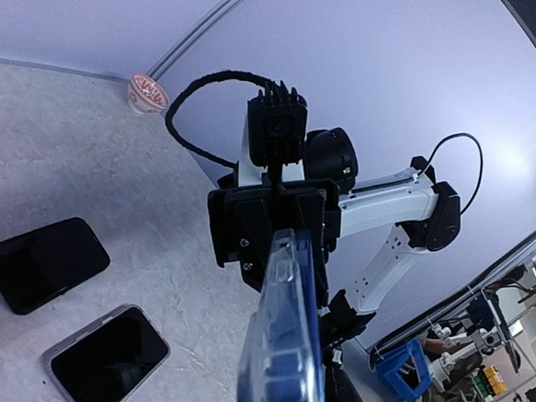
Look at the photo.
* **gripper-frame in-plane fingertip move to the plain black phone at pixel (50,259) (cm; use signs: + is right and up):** [-26.0, -7.0]
